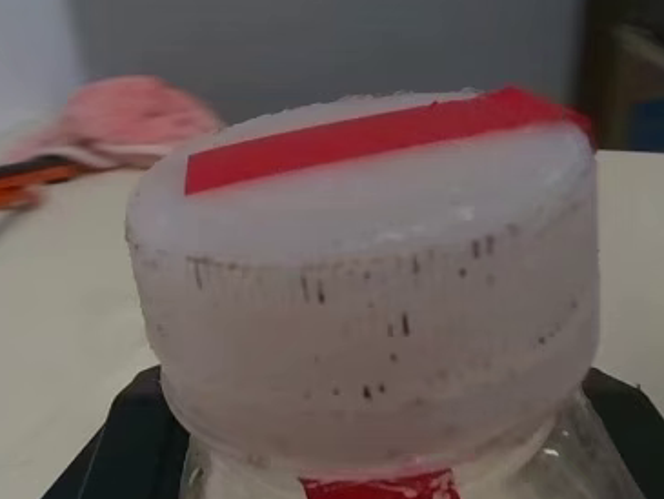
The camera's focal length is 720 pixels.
### What's the camera depth reading for the spot at [170, 412] (metres)?
The spot at [170, 412] has a depth from the camera of 0.072 metres.

### What's the camera depth reading for the spot at [188, 172] (metres)?
The spot at [188, 172] has a depth from the camera of 0.065 metres.

### What's the camera depth reading for the spot at [390, 159] (metres)?
The spot at [390, 159] has a depth from the camera of 0.061 metres.

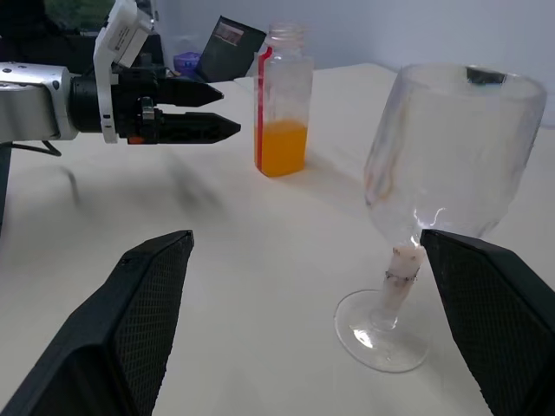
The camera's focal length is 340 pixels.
### What's the camera depth reading for the spot at [184, 250] (metres)?
The spot at [184, 250] has a depth from the camera of 0.096 metres.

### What's the camera depth reading for the spot at [153, 160] (metres)?
The spot at [153, 160] has a depth from the camera of 0.430 metres.

### What's the camera depth reading for the spot at [122, 267] (metres)?
The spot at [122, 267] has a depth from the camera of 0.073 metres.

